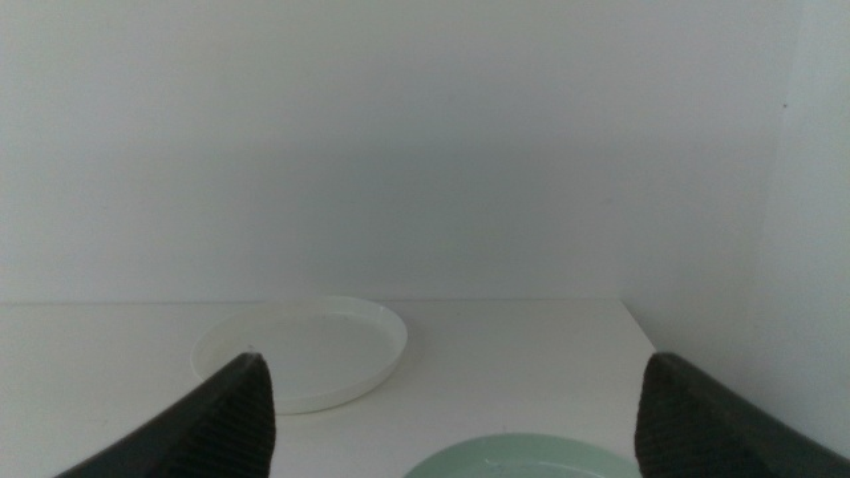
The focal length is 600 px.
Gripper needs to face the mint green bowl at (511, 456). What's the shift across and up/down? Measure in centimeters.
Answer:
right: 5 / down: 22
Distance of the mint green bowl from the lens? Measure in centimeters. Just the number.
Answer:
42
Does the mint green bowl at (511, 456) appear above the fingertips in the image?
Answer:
no
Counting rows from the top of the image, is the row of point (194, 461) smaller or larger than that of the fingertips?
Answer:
larger
